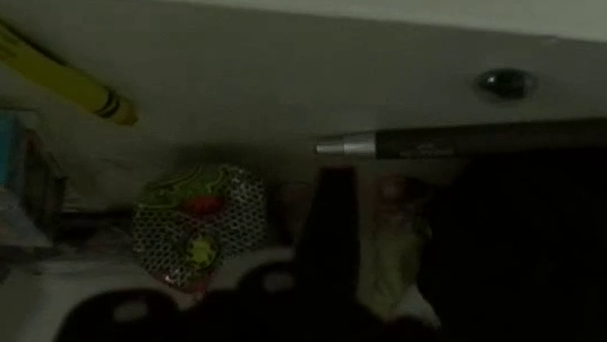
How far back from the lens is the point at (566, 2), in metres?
I'd say 0.225 m.

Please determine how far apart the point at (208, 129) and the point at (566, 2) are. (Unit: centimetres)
roughly 13.9 cm

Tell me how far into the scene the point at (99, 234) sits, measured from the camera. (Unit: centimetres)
Somewhere near 42.8 cm.

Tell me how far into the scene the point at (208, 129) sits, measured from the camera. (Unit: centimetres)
Its depth is about 30.7 cm.

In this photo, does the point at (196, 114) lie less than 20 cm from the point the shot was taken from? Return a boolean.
False

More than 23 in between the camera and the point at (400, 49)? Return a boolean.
False

